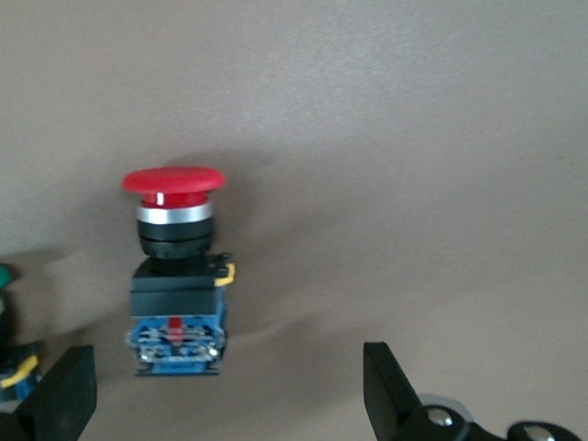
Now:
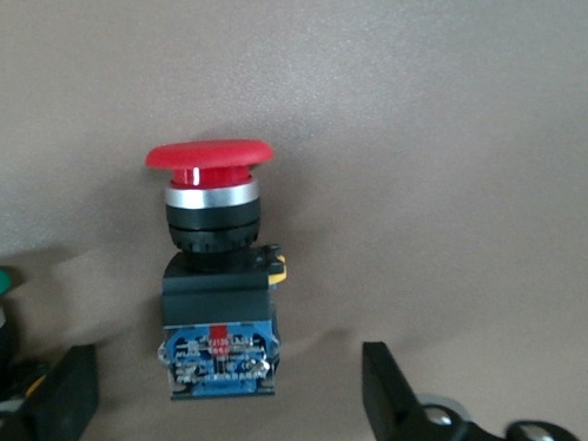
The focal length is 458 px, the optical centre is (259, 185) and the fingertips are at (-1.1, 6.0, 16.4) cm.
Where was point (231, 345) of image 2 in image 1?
[184, 333]
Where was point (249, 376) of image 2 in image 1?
[198, 359]
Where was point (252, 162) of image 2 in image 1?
[207, 188]
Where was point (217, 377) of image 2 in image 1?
[172, 359]
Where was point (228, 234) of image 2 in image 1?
[184, 244]
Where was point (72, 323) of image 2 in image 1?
[60, 312]
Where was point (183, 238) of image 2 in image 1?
[149, 247]
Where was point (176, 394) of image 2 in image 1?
[139, 371]
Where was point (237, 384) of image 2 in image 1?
[188, 365]
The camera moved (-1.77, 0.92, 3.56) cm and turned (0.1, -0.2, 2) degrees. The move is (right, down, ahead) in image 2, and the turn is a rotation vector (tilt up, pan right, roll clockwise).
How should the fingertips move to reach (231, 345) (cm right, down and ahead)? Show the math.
Match in image 1: (184, 333)
Lens distortion: small
With the camera's turn undone = (184, 333) rotated by (-0.1, 0.2, -2) degrees = (191, 336)
Shift in x = 191 - 231 = -40 px
Pixels from centre = 191 - 259 = -68 px
Depth = (focal length * move right - pixels from centre * move ahead) / shift = (458 * (-1.77) - (-68) * 3.56) / (-40) = (-810.66 - (-242.08)) / (-40) = -568.58 / (-40) = 14.2 cm
Right of the camera = (x - centre x) * depth / focal length = (231 - 259) * 14.2 / 458 = -0.9 cm
Down from the camera = (y - centre y) * depth / focal length = (345 - 185) * 14.2 / 458 = 5.0 cm
Offset = (right, down, depth) - fingertips = (-0.9, 5.0, 14.2) - (-1.1, 6.0, 16.4) = (0.2, -1.0, -2.2) cm
Between the fingers? maybe
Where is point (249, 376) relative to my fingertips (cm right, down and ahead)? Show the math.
Match in image 1: (198, 359)
Lens distortion: small
With the camera's turn undone = (198, 359) rotated by (-0.1, 0.2, -2) degrees = (206, 362)
Shift in x = 206 - 249 = -43 px
Pixels from centre = 206 - 259 = -53 px
Depth = (focal length * move right - pixels from centre * move ahead) / shift = (458 * (-1.77) - (-53) * 3.56) / (-43) = (-810.66 - (-188.68)) / (-43) = -621.98 / (-43) = 14.5 cm
Right of the camera = (x - centre x) * depth / focal length = (249 - 259) * 14.5 / 458 = -0.3 cm
Down from the camera = (y - centre y) * depth / focal length = (376 - 185) * 14.5 / 458 = 6.0 cm
Offset = (right, down, depth) - fingertips = (-0.3, 6.0, 14.5) - (-1.1, 6.0, 16.4) = (0.8, 0.0, -1.9) cm
Between the fingers? yes
